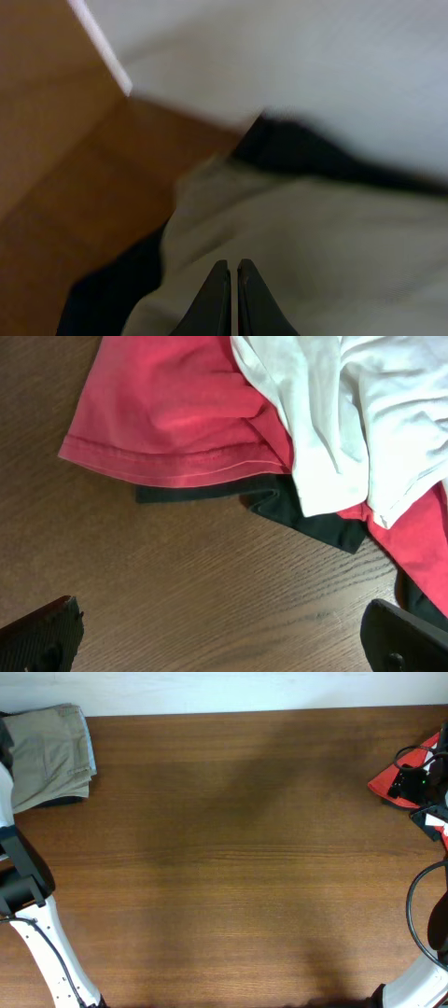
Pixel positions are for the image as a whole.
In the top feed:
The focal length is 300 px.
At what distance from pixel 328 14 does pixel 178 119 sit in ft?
0.65

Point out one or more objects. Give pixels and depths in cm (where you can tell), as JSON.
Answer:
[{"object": "white wall", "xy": [358, 84], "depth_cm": 16.6}, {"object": "black garment", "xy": [106, 298]}]

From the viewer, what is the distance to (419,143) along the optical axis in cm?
17.3

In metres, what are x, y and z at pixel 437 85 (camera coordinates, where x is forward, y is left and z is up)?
(0.140, -0.103, 0.040)

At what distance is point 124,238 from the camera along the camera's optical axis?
0.25 meters

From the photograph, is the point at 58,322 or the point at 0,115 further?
the point at 0,115

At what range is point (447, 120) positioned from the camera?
15.2cm

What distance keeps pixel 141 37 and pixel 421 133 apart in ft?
0.71

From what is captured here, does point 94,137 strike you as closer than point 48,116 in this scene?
No

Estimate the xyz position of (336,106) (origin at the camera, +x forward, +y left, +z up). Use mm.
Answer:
(188, -71, 39)

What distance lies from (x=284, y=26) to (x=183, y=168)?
0.15m

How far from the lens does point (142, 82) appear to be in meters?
0.32

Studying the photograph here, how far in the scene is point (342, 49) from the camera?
0.507 ft

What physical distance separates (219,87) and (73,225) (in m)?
0.17

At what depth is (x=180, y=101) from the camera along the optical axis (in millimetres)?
299

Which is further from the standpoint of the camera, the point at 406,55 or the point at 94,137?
the point at 94,137

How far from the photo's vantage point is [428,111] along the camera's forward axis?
154mm

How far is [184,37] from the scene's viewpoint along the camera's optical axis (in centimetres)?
21.9
